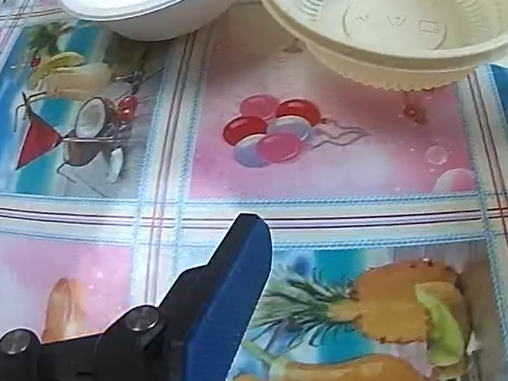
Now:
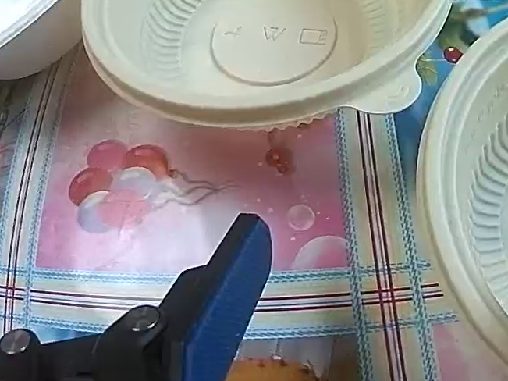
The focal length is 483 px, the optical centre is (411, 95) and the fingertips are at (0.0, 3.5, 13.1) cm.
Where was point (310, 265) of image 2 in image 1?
[447, 189]
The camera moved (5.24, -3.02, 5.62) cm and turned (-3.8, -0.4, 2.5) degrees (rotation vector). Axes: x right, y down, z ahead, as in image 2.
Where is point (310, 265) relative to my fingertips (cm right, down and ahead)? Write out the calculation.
Same point in image 1: (447, 189)
Lens distortion: significant, but it mostly cancels in the depth
Corrected for the turn = (447, 189) rotated by (3.8, 0.4, -2.5) degrees = (453, 154)
Parallax in x = 453 - 310 = 143 px
Pixels from centre = 453 - 411 = 42 px
Depth = (focal length × move right - pixels from centre × move ahead) / parallax = (483 × 5.24 - 42 × 5.62) / 143 = (2530.92 - 236.04) / 143 = 2294.88 / 143 = 16.0 cm
Right of the camera ≈ -3.6 cm
Down from the camera ≈ 6.0 cm
Offset = (right, down, depth) - fingertips = (-3.6, 6.0, 16.0) - (0.0, 3.5, 13.1) = (-3.6, 2.5, 2.9) cm
Between the fingers? no
